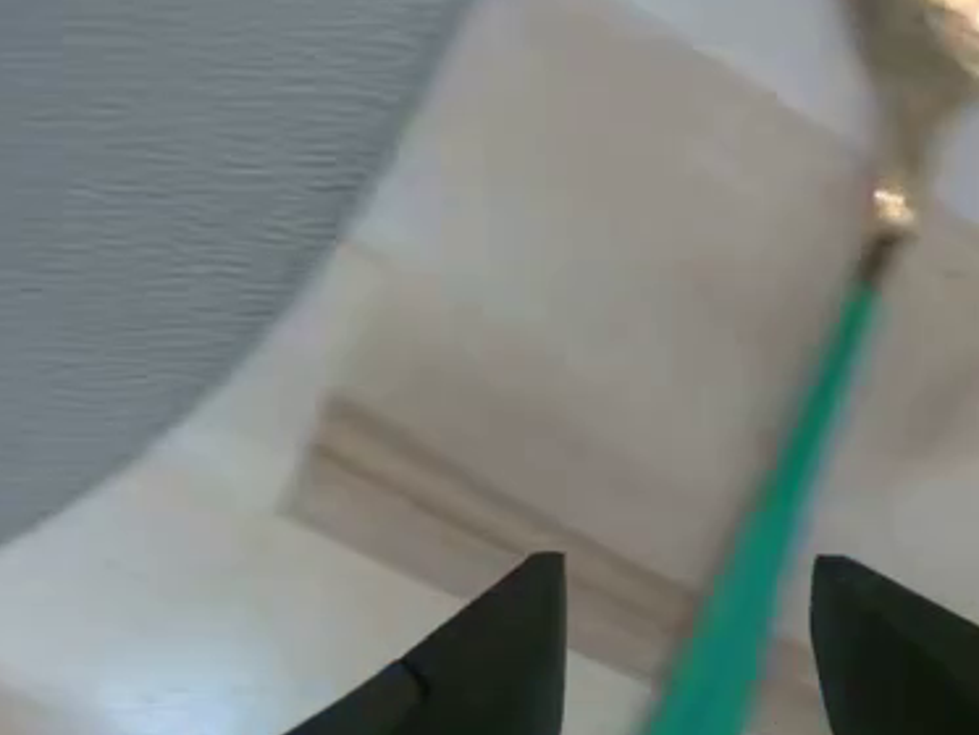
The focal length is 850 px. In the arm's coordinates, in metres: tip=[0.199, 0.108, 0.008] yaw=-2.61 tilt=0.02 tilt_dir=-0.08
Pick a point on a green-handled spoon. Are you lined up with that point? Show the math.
Green-handled spoon: pixel (780, 515)
Spot straight below the gripper: (685, 522)
Offset right in the picture ≈ 0.014 m
Offset up in the picture ≈ 0.001 m
Picture right, in the arm's axes = (cos(yaw), sin(yaw)) = (cos(-2.61), sin(-2.61)) = (-0.862, -0.507)
Picture up, in the arm's axes = (-sin(yaw), cos(yaw)) = (0.507, -0.862)
Move = offset right · picture right + offset up · picture up = 0.014 · (-0.862, -0.507) + 0.001 · (0.507, -0.862) = (-0.012, -0.008) m
Target = tip + move = (0.199, 0.108) + (-0.012, -0.008) = (0.187, 0.100) m
Length of the move = √((-0.012)² + (-0.008)²) = 0.014 m
Lined up (within 0.02 m)? 0.014 < 0.02, so yes
